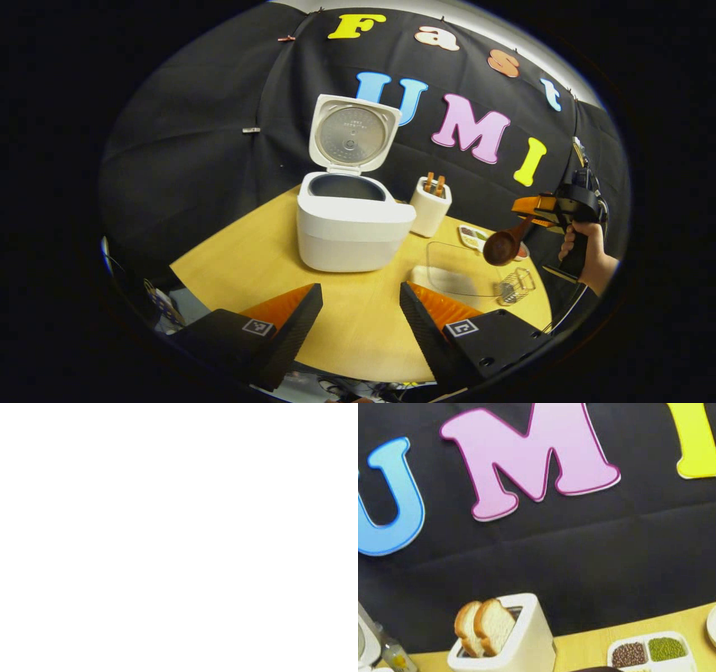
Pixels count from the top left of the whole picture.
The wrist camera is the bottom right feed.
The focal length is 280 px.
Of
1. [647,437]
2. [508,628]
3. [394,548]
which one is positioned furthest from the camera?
[394,548]

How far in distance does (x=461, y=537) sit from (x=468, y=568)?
0.091 m

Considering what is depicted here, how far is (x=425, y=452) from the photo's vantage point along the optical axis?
0.604 meters

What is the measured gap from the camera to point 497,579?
0.678 m

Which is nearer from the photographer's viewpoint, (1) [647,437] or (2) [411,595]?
(1) [647,437]

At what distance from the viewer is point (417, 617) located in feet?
2.307

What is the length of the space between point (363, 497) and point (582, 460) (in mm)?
567

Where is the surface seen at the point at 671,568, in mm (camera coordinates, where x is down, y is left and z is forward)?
(78, -357, 650)

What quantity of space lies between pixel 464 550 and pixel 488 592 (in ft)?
0.462

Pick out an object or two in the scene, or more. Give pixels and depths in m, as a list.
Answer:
- white toaster (505,651): 0.355 m
- small bottle (397,661): 0.524 m

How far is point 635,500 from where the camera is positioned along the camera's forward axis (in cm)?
62.0

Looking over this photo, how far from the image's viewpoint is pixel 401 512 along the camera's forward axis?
0.634 m

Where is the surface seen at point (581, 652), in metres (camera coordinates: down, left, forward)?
(0.269, -0.095, 0.515)

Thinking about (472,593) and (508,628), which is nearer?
(508,628)

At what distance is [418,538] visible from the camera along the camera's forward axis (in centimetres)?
65.6

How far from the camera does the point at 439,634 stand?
71.5cm

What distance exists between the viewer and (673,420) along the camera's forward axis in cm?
56.5

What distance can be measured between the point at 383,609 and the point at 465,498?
0.448 metres
